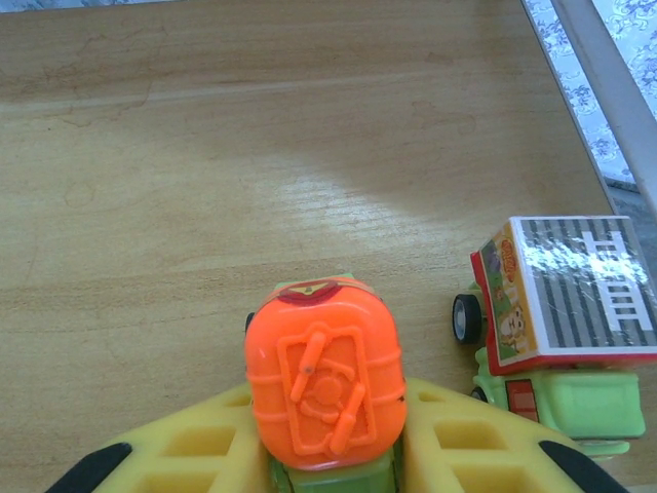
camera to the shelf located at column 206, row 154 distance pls 13.4 centimetres.
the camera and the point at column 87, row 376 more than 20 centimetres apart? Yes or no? No.
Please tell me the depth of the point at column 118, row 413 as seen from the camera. 10.1 centimetres.
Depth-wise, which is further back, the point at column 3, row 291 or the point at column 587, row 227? The point at column 3, row 291.
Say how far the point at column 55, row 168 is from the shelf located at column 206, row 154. 5.0 centimetres.
